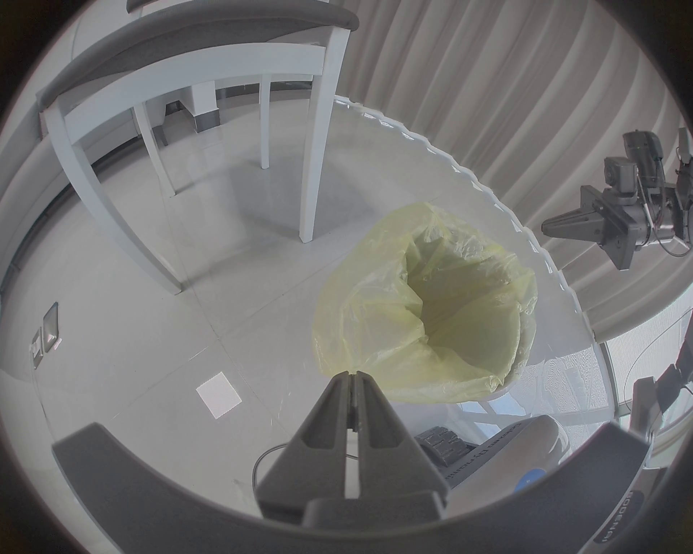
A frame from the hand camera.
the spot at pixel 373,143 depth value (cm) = 88.5
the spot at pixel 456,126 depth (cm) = 88.2
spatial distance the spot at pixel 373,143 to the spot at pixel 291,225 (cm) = 78.6
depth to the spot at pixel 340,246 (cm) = 48.1
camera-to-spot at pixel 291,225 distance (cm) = 47.7
